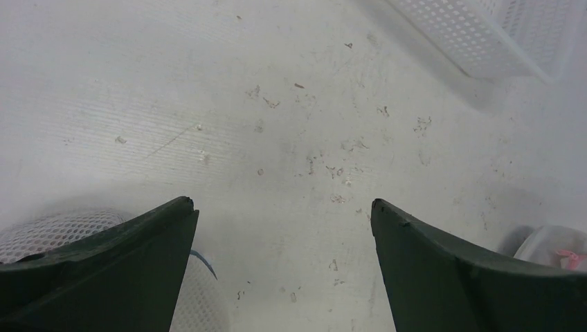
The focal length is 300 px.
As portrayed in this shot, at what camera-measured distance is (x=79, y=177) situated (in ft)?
0.85

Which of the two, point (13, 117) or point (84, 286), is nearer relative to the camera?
point (84, 286)

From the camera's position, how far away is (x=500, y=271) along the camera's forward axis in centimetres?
6.1

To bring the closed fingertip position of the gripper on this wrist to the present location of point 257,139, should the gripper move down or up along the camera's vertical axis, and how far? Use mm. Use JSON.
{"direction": "up", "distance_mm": 50}

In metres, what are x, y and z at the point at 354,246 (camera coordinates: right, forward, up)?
(0.076, 0.368, -0.094)

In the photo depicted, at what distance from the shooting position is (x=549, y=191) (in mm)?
535

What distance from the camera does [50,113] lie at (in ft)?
0.83

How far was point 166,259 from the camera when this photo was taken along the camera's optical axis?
0.376 ft

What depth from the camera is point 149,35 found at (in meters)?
0.29

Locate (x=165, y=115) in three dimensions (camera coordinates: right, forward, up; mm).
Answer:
(-123, 290, 53)

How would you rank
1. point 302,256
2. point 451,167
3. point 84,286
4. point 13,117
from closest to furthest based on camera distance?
point 84,286 → point 13,117 → point 302,256 → point 451,167

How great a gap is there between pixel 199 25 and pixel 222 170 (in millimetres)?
151

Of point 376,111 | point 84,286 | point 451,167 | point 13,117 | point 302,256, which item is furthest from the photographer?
point 451,167

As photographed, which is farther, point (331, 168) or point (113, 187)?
point (331, 168)

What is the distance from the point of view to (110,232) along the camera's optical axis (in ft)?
0.32

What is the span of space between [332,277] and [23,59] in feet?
1.20

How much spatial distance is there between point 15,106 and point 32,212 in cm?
8.9

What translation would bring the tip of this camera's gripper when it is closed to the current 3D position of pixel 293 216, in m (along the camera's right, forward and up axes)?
(0.007, 0.189, -0.036)

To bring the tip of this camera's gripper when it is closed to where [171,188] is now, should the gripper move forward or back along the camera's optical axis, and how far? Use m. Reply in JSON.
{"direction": "forward", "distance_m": 0.140}

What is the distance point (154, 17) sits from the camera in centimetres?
28.9

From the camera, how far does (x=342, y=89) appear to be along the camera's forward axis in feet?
1.22

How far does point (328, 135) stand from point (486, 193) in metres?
0.30

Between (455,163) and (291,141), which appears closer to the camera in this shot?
(291,141)

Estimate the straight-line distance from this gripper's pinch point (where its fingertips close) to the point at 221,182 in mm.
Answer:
173

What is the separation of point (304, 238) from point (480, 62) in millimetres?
338

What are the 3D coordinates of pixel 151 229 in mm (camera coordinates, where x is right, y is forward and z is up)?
(-48, 103, -20)

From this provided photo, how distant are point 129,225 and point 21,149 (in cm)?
22.4
